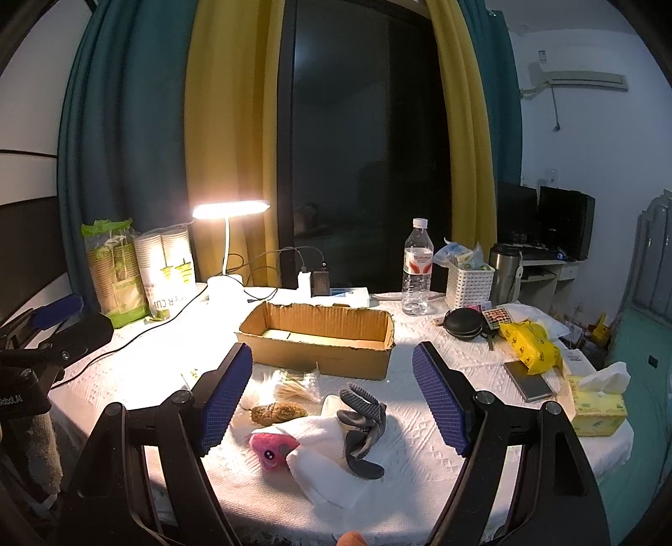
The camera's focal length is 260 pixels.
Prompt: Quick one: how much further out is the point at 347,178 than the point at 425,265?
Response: 0.472 metres

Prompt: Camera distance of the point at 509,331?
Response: 0.418 metres

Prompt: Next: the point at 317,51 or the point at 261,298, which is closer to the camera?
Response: the point at 261,298

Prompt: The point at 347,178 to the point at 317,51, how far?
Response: 0.606 metres

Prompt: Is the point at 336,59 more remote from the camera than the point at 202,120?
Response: yes

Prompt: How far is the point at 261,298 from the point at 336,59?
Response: 1.028 metres

